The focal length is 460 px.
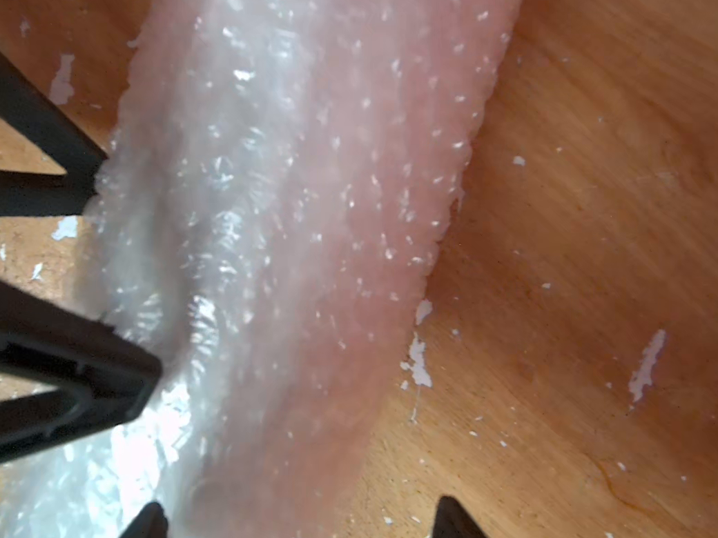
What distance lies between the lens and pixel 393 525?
19.3 cm

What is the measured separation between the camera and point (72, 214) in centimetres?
12.6

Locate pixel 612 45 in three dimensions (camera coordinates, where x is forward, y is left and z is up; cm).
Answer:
(19.2, -9.7, 8.1)

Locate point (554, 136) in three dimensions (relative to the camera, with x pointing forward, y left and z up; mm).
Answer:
(192, -75, 49)

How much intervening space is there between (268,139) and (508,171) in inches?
4.70

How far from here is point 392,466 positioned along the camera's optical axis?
192 mm

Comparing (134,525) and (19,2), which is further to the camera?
(19,2)

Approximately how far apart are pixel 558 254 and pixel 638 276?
0.03 m

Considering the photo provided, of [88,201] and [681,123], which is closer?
[88,201]

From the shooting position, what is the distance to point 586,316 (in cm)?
19.7

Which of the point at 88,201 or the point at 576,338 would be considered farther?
the point at 576,338

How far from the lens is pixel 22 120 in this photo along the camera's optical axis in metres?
0.11

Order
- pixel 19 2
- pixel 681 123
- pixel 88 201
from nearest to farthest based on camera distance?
1. pixel 88 201
2. pixel 19 2
3. pixel 681 123

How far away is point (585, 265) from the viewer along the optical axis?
196mm

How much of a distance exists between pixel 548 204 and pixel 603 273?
0.03 meters

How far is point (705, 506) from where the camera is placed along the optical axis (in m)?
0.21

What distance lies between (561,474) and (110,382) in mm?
179

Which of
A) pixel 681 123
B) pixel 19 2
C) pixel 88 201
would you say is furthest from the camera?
pixel 681 123

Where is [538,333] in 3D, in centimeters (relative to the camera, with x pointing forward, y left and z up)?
(19.6, -7.0, -2.4)

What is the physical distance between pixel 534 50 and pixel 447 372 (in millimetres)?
122

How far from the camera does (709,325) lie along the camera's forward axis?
0.20 m

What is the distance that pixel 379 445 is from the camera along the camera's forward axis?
191 mm

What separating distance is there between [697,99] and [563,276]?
0.269ft
